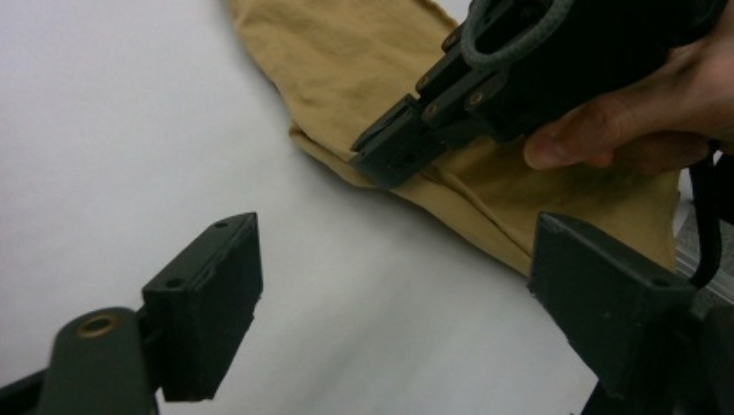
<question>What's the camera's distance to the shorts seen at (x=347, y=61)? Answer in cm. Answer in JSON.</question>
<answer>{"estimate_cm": 25.4}</answer>
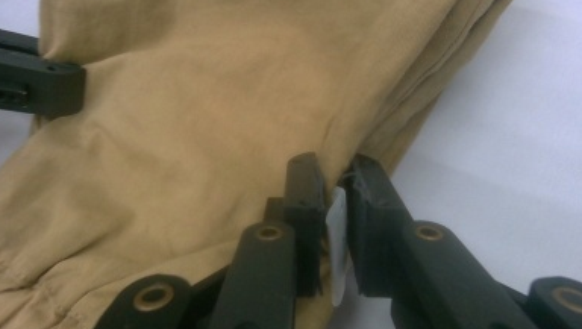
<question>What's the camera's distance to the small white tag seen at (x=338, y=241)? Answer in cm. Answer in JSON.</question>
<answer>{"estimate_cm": 8.3}</answer>
